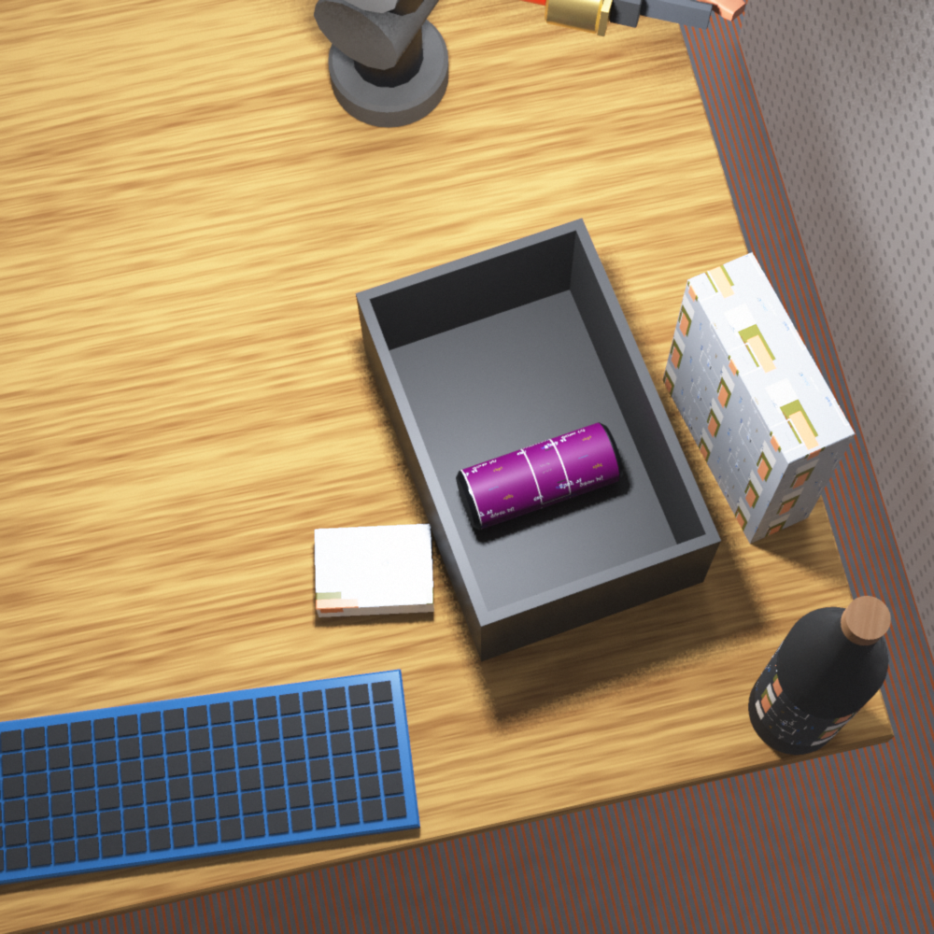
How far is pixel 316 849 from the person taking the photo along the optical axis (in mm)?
1441

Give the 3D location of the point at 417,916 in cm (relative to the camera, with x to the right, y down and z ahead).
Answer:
(-6.4, 58.0, 230.5)

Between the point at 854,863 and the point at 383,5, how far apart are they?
143.4cm

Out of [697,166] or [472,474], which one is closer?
[472,474]

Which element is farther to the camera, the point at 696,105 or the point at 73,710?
the point at 696,105

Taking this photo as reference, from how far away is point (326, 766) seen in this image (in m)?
1.446

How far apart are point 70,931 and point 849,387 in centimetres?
129.1

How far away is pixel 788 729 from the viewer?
1.389m

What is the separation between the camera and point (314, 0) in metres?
1.705

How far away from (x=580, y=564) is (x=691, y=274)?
292 mm

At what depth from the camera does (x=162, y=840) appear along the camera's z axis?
4.685ft

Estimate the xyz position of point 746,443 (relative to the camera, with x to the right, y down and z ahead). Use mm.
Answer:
(220, -19, 1408)

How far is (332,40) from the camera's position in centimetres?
157.0

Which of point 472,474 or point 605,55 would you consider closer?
point 472,474

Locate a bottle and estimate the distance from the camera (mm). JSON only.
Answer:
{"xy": [821, 676], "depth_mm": 1268}

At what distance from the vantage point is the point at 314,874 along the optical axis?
2324mm

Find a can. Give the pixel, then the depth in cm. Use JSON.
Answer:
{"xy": [539, 475], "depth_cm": 148.7}

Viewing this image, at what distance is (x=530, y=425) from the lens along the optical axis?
1557mm

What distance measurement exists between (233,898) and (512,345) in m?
1.047
